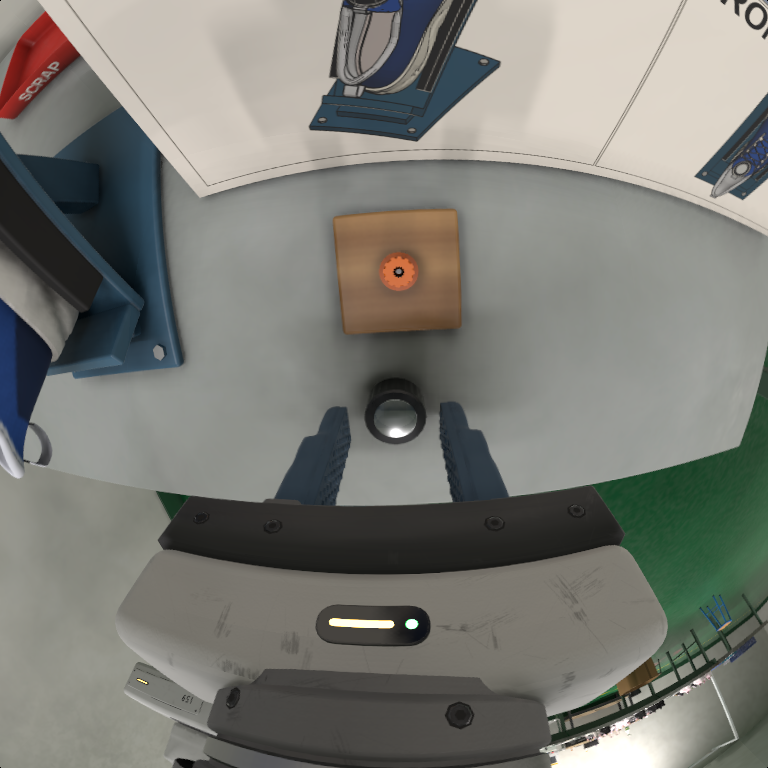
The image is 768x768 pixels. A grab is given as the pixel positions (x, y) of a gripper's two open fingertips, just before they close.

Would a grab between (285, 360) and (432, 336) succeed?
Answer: No

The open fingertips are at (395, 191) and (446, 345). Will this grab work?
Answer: Yes

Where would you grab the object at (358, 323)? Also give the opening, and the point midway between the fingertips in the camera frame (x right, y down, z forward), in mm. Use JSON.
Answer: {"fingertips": [[318, 277], [478, 268]], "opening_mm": 81, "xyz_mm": [7, -56, 155]}

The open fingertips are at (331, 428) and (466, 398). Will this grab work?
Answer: Yes

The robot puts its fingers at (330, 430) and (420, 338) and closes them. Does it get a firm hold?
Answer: No

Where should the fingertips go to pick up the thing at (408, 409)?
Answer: [[346, 404], [442, 407]]

